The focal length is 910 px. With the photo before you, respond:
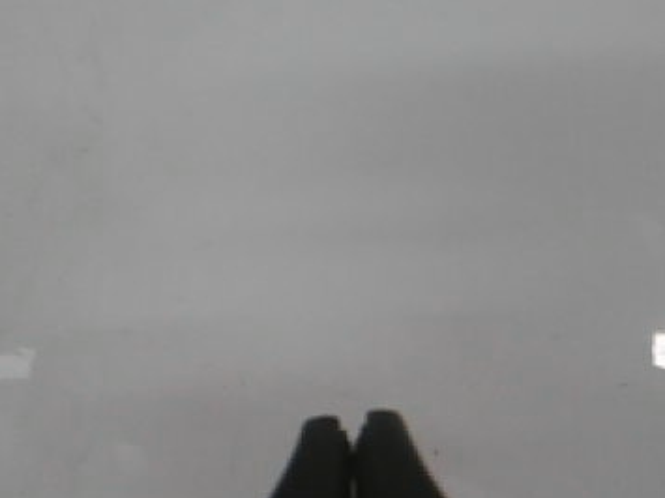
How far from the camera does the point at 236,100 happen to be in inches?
8.15

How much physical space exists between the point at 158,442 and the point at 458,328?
7.4 cm

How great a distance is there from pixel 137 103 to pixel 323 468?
0.135 m

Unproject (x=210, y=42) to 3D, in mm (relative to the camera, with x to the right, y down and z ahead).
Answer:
(-28, -47, 209)

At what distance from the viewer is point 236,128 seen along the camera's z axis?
0.207m

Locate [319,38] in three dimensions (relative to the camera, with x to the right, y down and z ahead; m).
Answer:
(-0.003, -0.047, 0.202)

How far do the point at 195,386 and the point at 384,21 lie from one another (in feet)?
0.301

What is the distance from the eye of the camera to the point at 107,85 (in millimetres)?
215

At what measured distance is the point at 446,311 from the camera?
7.65 inches

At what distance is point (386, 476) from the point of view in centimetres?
9.6

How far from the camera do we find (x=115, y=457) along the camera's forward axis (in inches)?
8.45

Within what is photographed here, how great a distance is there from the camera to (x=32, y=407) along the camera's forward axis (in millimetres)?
220

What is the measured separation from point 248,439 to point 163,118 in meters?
0.075

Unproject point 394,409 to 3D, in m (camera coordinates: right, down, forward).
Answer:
(0.013, 0.034, 0.197)

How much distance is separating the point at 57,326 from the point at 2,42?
70 millimetres

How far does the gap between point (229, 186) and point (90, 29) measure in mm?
51

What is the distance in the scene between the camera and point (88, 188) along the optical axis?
21.7 centimetres

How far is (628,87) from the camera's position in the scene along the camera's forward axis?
185 mm
